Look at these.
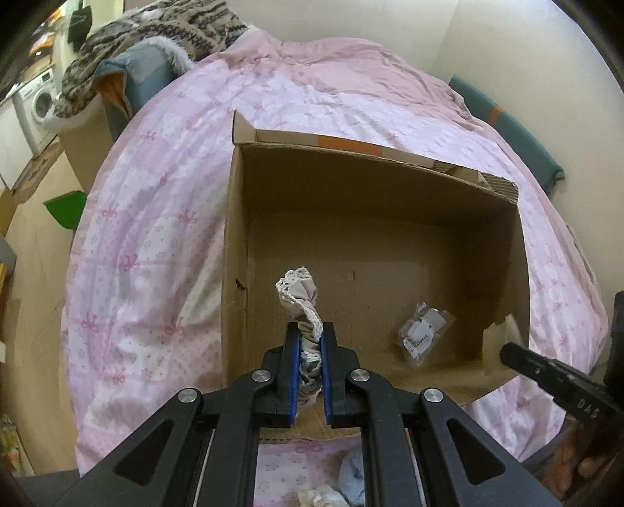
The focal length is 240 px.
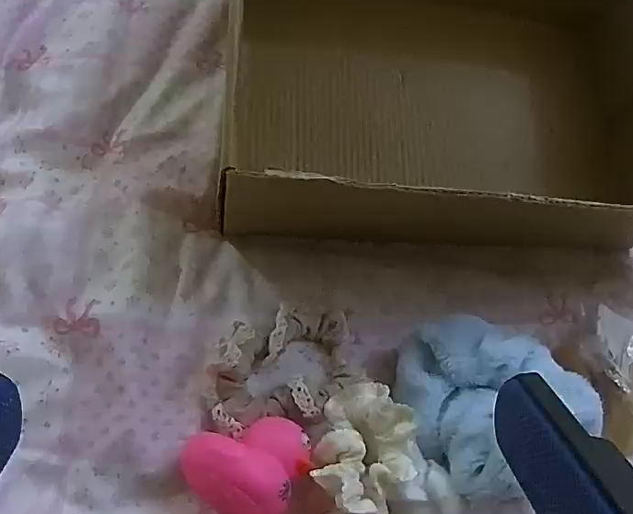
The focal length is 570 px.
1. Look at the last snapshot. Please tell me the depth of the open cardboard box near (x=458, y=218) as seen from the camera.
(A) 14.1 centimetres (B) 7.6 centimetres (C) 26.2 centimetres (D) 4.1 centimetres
(C)
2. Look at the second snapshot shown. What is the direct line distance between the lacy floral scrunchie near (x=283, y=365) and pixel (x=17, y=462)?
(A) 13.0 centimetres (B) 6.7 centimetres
(A)
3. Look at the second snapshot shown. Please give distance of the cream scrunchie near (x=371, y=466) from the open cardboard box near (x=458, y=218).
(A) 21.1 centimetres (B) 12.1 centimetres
(B)
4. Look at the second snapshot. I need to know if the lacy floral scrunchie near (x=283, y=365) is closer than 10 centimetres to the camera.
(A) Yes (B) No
(B)
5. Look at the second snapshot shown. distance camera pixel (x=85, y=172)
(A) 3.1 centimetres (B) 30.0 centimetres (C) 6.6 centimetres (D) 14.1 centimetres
(B)
